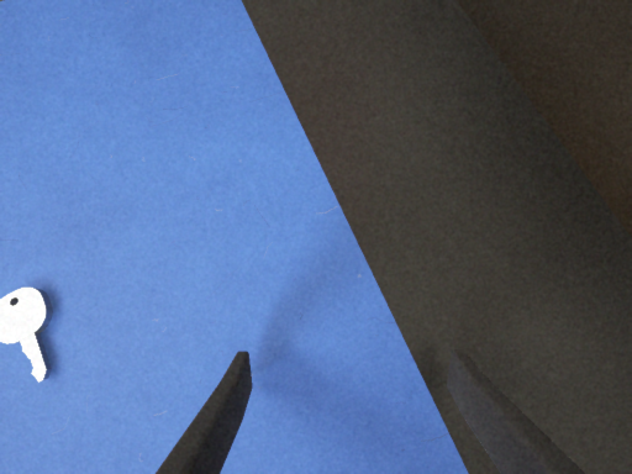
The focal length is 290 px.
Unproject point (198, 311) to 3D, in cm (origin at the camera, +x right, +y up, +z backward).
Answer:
(-5.5, -3.5, -13.5)

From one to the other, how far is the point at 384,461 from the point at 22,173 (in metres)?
0.225

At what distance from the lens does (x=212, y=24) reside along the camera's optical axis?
0.184 meters

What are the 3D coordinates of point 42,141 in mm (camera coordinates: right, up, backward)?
(-151, 53, -160)

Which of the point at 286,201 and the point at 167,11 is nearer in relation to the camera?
the point at 286,201

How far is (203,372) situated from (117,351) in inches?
1.57

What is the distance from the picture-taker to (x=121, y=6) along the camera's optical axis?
188 mm

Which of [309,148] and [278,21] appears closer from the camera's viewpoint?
[309,148]

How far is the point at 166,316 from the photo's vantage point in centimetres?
13.4

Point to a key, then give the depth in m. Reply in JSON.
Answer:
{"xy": [27, 325], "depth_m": 0.129}

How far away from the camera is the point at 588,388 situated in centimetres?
12.6

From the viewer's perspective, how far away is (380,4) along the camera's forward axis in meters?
0.189

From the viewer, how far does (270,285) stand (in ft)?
0.453

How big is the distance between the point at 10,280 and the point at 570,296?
0.873ft

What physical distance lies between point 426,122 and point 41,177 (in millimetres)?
211

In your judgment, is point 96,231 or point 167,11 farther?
point 167,11

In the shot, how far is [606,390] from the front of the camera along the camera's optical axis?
126 mm

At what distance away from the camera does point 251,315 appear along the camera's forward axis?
5.29 inches
